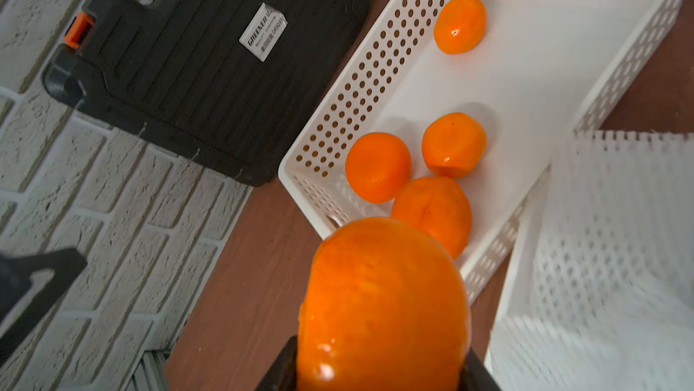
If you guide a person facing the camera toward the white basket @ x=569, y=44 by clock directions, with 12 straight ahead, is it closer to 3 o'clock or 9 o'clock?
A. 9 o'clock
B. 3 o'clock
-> A. 9 o'clock
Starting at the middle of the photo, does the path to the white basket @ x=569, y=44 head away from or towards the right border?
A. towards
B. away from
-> A. towards
